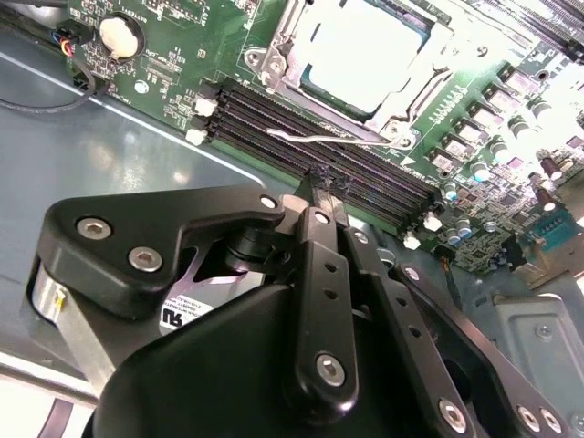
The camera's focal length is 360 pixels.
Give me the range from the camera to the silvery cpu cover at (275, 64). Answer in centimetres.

18.1 centimetres

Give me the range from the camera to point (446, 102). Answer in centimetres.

18.4 centimetres

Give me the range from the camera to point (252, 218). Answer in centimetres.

10.4 centimetres

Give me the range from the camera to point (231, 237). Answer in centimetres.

10.7 centimetres

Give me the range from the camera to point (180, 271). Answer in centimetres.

9.5 centimetres

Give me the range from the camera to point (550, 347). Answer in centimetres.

18.1 centimetres

